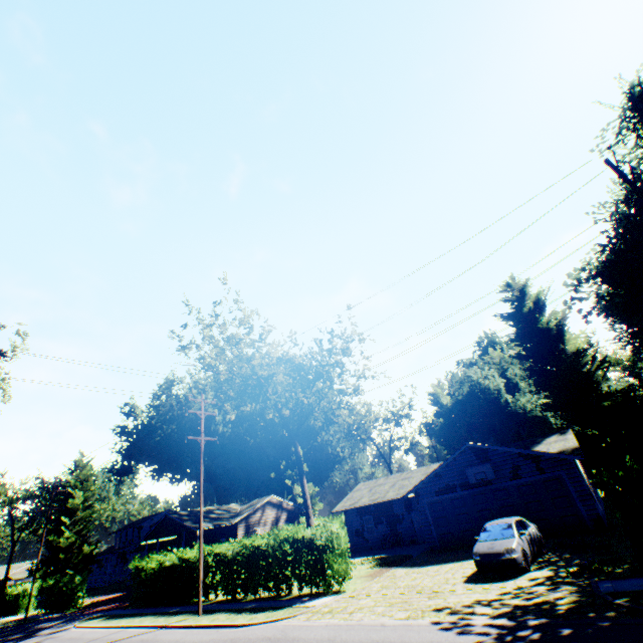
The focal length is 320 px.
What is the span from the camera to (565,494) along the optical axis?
1848 centimetres

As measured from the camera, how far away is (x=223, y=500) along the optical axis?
6731 cm

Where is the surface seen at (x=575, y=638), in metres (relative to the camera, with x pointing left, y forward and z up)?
(-5.55, 7.03, -6.93)

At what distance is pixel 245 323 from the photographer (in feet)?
107

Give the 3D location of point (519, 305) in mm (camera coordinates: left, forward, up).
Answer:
(-23395, 37906, 1836)

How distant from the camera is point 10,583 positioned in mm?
67250

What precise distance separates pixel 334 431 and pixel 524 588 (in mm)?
59066

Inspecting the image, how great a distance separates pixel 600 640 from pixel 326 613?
9400 millimetres

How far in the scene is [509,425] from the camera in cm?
5512

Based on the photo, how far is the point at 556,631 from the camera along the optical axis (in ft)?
24.6

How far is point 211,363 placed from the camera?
3588 cm

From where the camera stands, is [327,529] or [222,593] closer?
[327,529]

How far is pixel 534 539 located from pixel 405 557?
390 inches

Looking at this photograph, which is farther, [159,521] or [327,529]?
[159,521]

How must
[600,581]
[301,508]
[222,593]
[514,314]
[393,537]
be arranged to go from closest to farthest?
[600,581], [222,593], [393,537], [514,314], [301,508]

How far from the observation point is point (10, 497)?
55.6 m

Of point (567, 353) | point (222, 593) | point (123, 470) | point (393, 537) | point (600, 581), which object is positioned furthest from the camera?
point (123, 470)

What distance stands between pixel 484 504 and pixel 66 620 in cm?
3226

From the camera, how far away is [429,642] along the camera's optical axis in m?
8.30

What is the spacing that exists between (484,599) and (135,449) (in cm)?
7461

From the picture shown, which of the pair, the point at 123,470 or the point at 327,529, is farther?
the point at 123,470

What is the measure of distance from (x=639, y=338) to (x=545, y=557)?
106 feet

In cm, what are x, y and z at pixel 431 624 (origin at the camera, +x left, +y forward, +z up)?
(-322, 941, -887)
